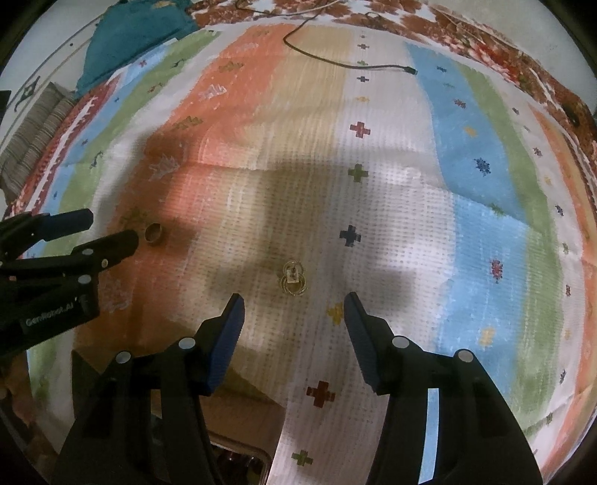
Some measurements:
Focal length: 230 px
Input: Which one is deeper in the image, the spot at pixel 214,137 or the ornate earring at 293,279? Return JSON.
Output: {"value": "spot at pixel 214,137"}
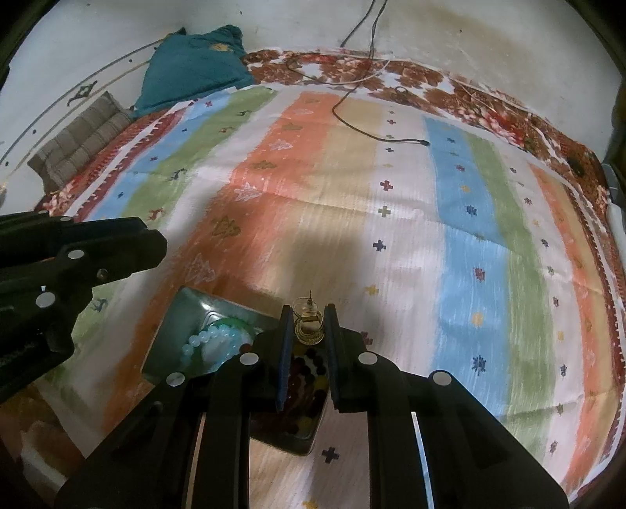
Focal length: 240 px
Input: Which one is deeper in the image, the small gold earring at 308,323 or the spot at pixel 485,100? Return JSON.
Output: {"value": "spot at pixel 485,100"}
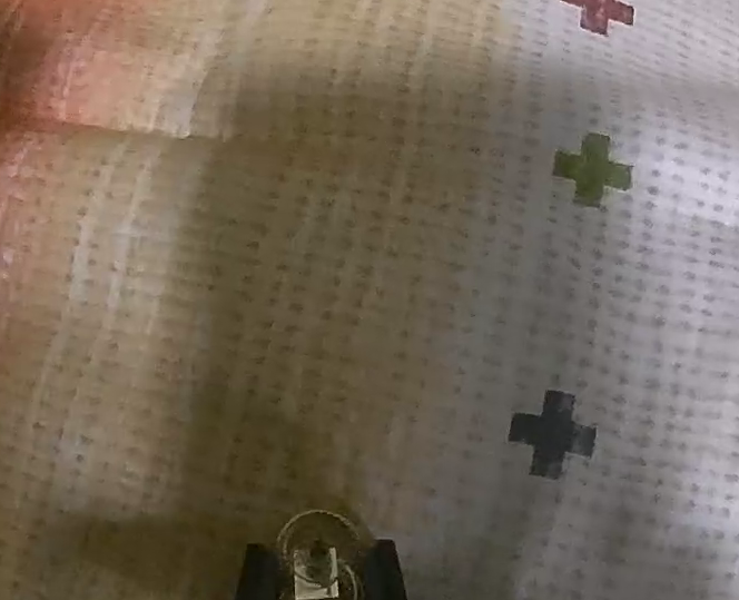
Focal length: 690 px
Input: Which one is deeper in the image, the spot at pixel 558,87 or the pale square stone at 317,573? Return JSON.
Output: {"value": "spot at pixel 558,87"}
